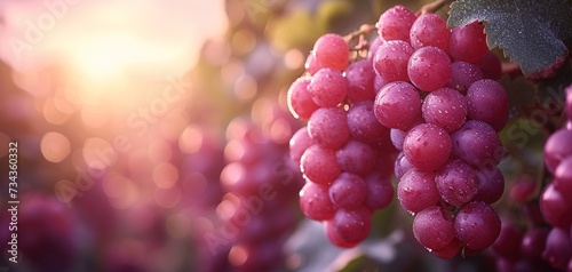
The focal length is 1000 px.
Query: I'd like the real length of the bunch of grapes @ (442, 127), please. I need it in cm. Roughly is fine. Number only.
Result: 11
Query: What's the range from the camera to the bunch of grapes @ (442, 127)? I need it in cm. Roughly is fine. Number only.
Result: 45
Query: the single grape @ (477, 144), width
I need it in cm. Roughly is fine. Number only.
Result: 2
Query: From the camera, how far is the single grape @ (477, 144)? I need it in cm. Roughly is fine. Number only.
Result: 44
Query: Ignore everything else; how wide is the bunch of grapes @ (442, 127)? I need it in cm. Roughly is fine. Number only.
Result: 5
